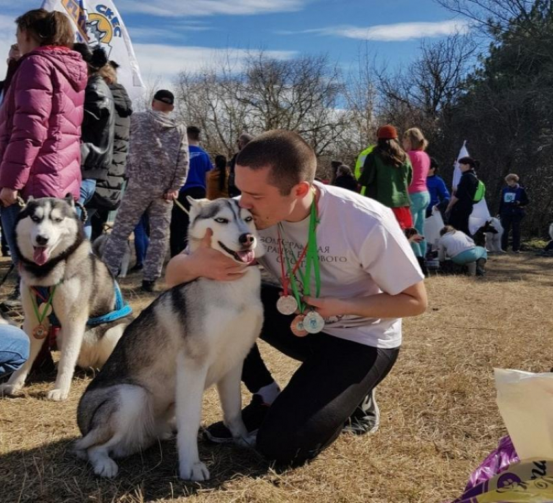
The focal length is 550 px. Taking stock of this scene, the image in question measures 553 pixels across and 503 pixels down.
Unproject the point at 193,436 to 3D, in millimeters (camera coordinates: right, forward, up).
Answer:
(-331, 2207, -737)

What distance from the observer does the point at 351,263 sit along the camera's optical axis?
246cm

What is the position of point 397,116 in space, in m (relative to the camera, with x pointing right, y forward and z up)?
(4.45, 20.30, 4.94)

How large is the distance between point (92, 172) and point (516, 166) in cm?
1388

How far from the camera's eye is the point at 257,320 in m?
2.31

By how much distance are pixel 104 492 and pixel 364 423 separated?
1.28 meters

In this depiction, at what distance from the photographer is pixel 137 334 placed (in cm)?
239

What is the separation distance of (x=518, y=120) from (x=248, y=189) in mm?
15689

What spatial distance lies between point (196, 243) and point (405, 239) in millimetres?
927

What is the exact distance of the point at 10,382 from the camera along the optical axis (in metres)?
3.34

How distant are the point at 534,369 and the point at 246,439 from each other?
7.07 ft

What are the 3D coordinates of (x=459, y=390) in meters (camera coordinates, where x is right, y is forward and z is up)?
(1.09, 3.28, -0.82)

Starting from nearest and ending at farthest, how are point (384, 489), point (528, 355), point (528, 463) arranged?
1. point (528, 463)
2. point (384, 489)
3. point (528, 355)

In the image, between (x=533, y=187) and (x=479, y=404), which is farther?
(x=533, y=187)

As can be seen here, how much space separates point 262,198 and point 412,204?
5.44 m

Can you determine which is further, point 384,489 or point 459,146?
point 459,146

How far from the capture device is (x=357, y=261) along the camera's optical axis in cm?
243

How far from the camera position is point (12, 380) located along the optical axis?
3.35m

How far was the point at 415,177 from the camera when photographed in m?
7.42

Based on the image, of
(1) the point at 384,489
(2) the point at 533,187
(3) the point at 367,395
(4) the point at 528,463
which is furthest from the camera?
(2) the point at 533,187

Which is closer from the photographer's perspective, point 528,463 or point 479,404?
point 528,463

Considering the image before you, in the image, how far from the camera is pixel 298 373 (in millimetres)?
2531

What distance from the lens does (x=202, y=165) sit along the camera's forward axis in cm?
720
